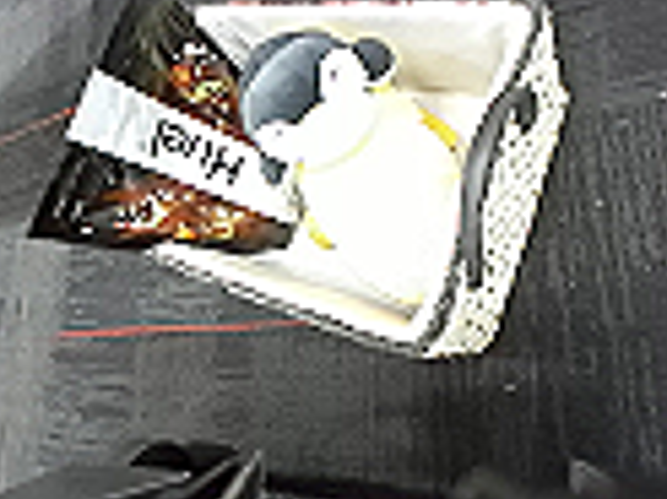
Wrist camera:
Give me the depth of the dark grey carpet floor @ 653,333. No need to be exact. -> 0.41 m
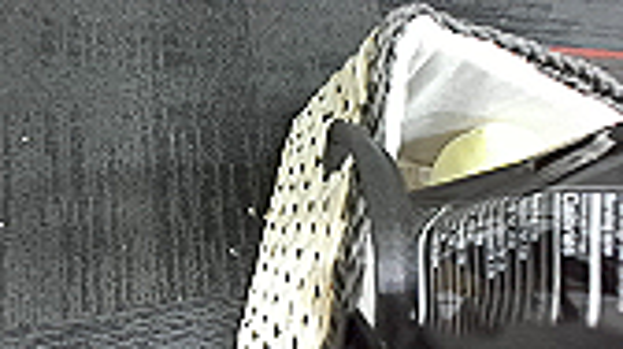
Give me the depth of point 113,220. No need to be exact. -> 0.27 m
